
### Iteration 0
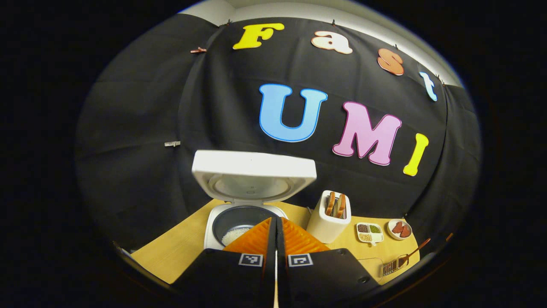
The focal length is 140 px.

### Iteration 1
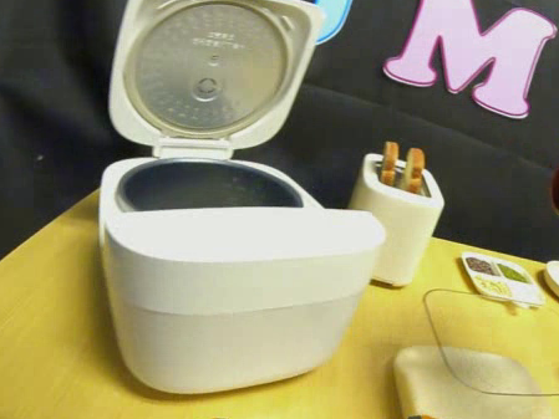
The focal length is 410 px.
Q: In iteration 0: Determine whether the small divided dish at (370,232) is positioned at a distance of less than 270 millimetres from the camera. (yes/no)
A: no
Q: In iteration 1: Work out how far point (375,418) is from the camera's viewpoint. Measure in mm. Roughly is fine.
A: 328 millimetres
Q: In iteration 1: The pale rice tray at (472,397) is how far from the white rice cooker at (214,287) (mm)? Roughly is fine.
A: 288 millimetres
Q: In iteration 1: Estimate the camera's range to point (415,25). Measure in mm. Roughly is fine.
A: 679 millimetres
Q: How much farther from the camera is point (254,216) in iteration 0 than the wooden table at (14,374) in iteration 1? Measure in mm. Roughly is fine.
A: 106 millimetres
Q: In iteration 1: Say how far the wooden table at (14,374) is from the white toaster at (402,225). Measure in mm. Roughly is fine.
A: 518 millimetres
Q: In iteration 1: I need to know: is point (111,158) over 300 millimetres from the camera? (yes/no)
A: yes
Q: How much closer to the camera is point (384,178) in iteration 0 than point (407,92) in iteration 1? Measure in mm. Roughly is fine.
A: 201 millimetres
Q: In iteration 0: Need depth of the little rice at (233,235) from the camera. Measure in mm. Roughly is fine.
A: 353 millimetres
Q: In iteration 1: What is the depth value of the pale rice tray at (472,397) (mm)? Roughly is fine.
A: 324 millimetres
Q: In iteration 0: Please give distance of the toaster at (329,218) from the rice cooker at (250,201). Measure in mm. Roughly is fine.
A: 254 millimetres
